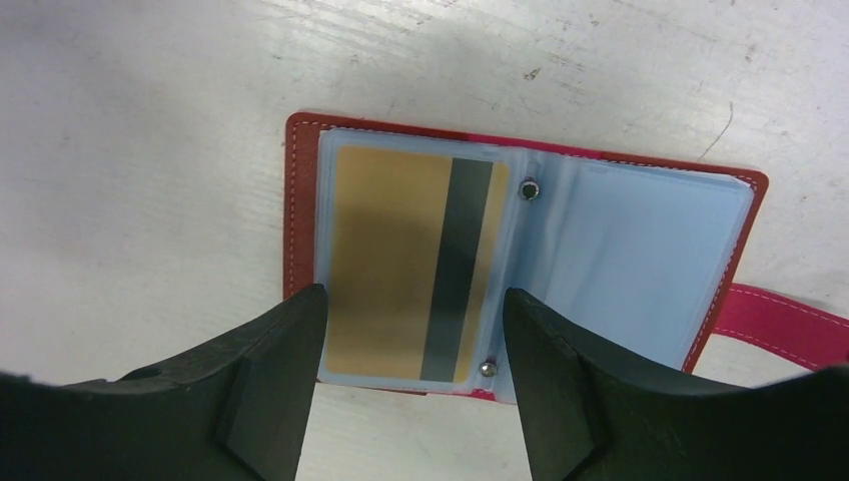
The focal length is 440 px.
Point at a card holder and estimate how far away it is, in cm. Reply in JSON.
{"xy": [455, 219], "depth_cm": 14.4}
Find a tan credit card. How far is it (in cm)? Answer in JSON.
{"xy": [416, 202], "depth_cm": 14.2}
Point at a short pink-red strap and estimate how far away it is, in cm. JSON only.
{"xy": [765, 320], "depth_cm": 16.3}
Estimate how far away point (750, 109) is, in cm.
13.8
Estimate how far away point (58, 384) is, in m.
0.187
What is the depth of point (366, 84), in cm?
13.7
